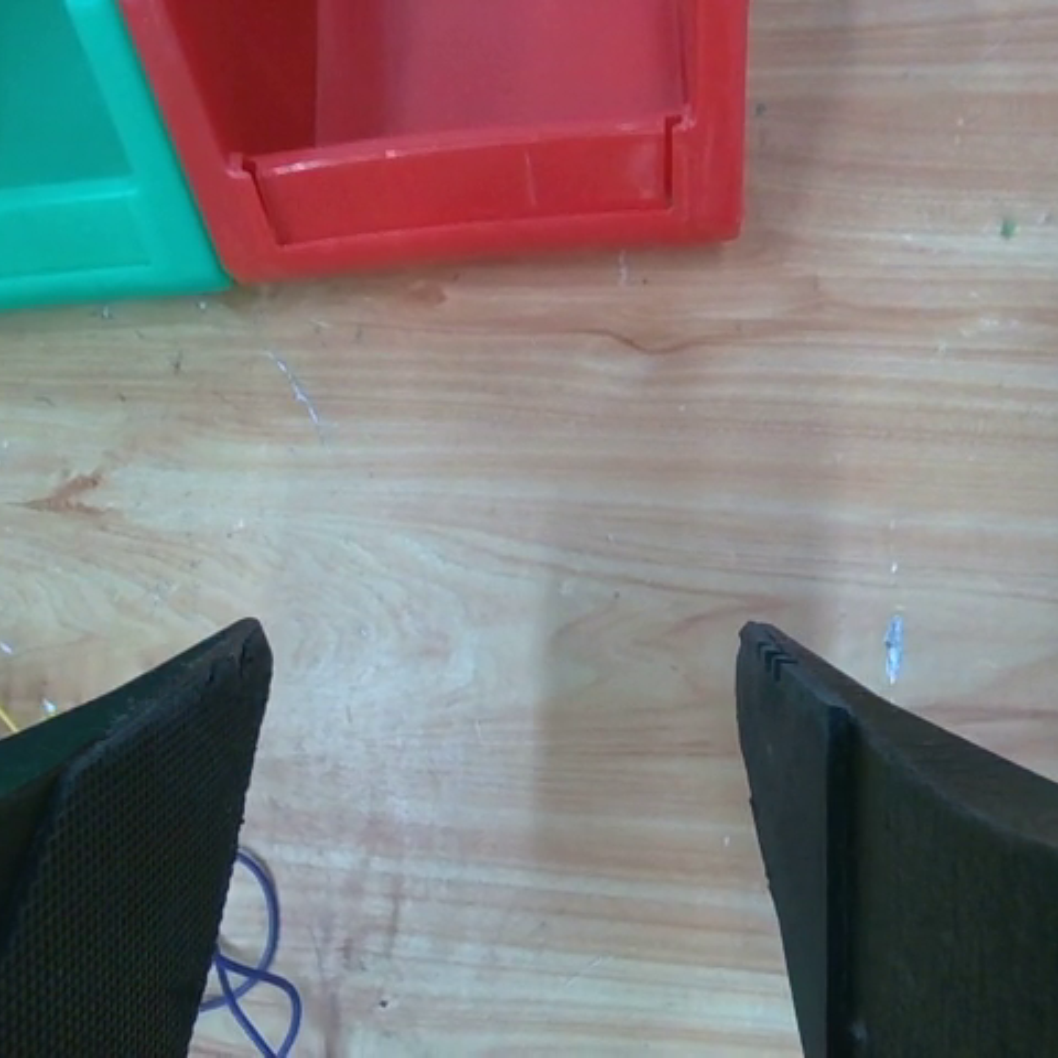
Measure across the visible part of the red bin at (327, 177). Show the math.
True size ≈ 11.9 cm
Opposite edges: (175, 139), (741, 139)
Size in the image = 741 - 175 = 566 px
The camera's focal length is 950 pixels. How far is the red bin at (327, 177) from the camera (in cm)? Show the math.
Distance = focal length × true size / size in the image = 950 × 11.9 / 566 = 20.0 cm
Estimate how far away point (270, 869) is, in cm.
23.4
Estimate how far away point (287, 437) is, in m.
0.248
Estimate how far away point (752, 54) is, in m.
0.241
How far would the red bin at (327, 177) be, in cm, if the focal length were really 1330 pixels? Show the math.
Distance = focal length × true size / size in the image = 1330 × 11.9 / 566 = 28.0 cm
